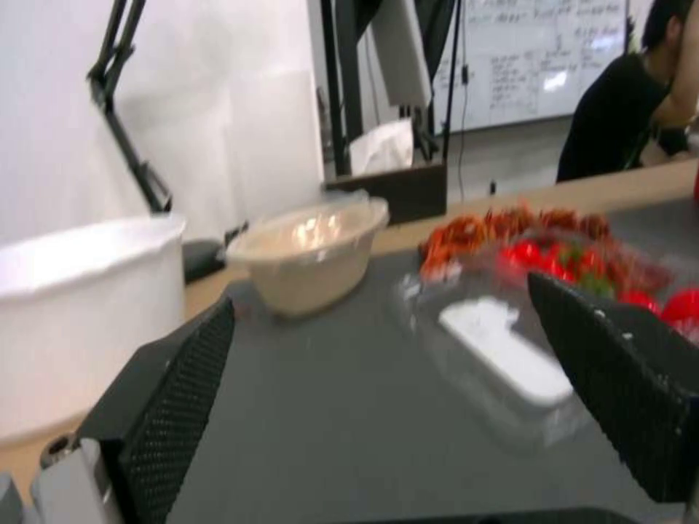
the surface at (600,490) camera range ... 16.2 cm
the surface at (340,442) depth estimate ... 21.1 cm
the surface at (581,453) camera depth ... 18.0 cm
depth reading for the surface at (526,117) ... 260.6 cm
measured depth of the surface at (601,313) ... 8.6 cm
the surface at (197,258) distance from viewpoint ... 54.3 cm
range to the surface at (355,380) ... 26.1 cm
